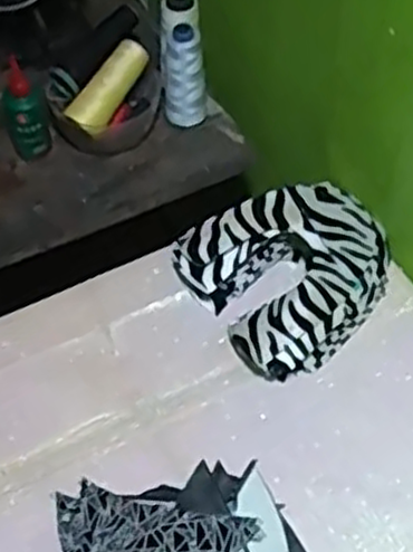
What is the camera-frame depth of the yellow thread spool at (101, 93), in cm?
87.7
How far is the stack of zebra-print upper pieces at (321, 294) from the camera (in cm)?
75.8
